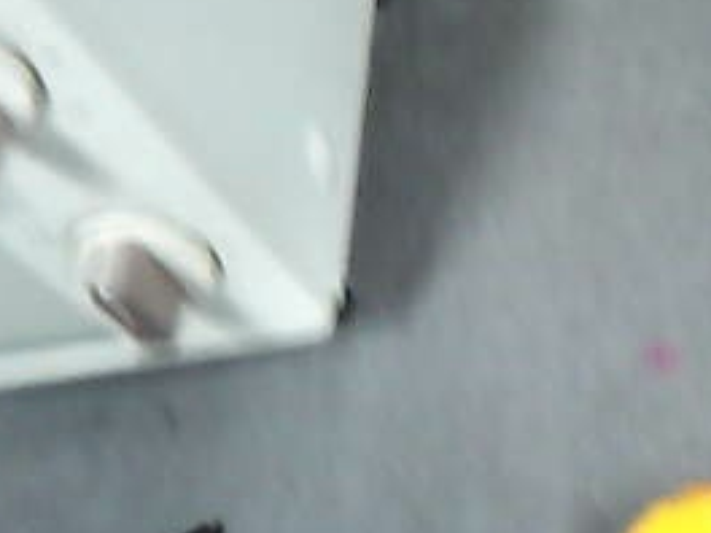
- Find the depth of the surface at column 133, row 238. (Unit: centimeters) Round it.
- From the viewpoint of this photo, the surface at column 133, row 238 is 32cm away.
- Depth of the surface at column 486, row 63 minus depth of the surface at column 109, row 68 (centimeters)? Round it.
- The surface at column 486, row 63 is more remote from the camera than the surface at column 109, row 68 by 16cm.
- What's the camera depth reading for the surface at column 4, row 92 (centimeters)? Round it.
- The picture puts the surface at column 4, row 92 at a depth of 27cm.
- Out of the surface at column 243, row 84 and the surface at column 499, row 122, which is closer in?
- Looking at the surface at column 243, row 84 and the surface at column 499, row 122, what sits nearer the lens is the surface at column 243, row 84.
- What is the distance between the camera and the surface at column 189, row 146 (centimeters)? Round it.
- From where the picture was taken, the surface at column 189, row 146 is about 29cm away.
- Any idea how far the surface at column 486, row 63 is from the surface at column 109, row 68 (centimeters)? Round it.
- The distance separating the surface at column 486, row 63 and the surface at column 109, row 68 is roughly 19cm.
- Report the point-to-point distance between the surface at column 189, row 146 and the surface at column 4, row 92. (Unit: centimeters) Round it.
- The direct distance between the surface at column 189, row 146 and the surface at column 4, row 92 works out to 4cm.
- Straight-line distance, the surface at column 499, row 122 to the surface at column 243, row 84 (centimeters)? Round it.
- Taking depth into account, the surface at column 499, row 122 and the surface at column 243, row 84 are 12cm apart.
